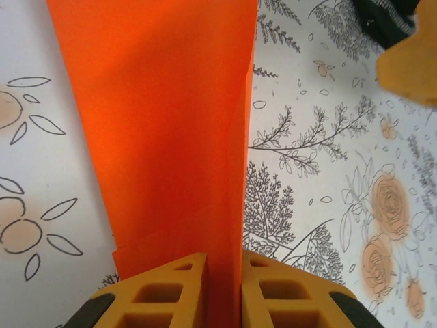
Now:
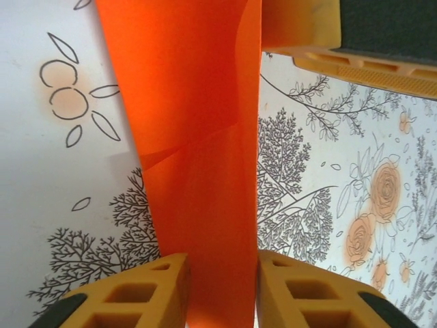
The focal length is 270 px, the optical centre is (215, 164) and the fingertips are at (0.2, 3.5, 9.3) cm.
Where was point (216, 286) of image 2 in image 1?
out of view
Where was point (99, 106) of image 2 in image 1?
[53, 228]
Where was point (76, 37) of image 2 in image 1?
[17, 170]
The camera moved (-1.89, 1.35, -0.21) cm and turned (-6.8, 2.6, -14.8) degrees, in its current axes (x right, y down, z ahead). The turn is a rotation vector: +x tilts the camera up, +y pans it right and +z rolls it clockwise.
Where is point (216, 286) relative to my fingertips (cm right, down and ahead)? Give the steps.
Match in image 1: out of view, so can't triangulate
Depth by eye ≈ 9.1 cm
Right of the camera = (x - centre x) × depth / focal length = (216 - 215) × 9.1 / 270 = 0.0 cm
Down from the camera = (y - centre y) × depth / focal length = (286 - 164) × 9.1 / 270 = 4.1 cm
From the fingertips = (right, down, depth) - fingertips = (0.0, 4.1, 9.1) - (0.2, 3.5, 9.3) = (-0.2, 0.6, -0.2) cm
Between the fingers? yes
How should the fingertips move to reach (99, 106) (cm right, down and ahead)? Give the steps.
Match in image 1: (53, 228)
Lens distortion: small
Without the rotation = (53, 228) rotated by (6.8, -2.6, 14.8) degrees = (31, 151)
Disparity in x = 31 - 99 = -68 px
Pixels from centre = 31 - 215 = -184 px
Depth = (focal length × move right - pixels from centre × move ahead) / disparity = (270 × (-1.89) - (-184) × (-0.21)) / (-68) = (-510.3 - 38.64) / (-68) = -548.94 / (-68) = 8.1 cm
Right of the camera = (x - centre x) × depth / focal length = (99 - 215) × 8.1 / 270 = -3.5 cm
Down from the camera = (y - centre y) × depth / focal length = (106 - 164) × 8.1 / 270 = -1.7 cm
From the fingertips = (right, down, depth) - fingertips = (-3.5, -1.7, 8.1) - (0.2, 3.5, 9.3) = (-3.7, -5.2, -1.2) cm
Between the fingers? no
